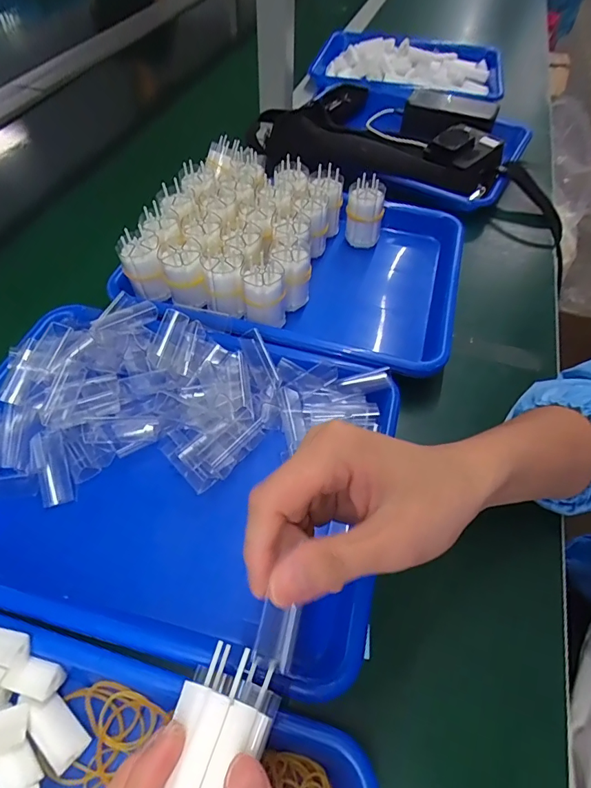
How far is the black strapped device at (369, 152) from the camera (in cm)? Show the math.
Edges: (256, 122), (502, 154)
Real span: about 33.4 cm
Span in pixels = sqrt((502 - 256)^2 + (154 - 122)^2) = 248 px
Focal length: about 450 px
Depth = focal length * real span / span in pixels = 450 * 33.4 / 248 = 60.6 cm
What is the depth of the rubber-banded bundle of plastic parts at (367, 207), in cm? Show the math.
Edges: (365, 173), (362, 249)
Real span: about 8.2 cm
Span in pixels = sqrt((365 - 362)^2 + (249 - 173)^2) = 76 px
Depth = focal length * real span / span in pixels = 450 * 8.2 / 76 = 48.6 cm
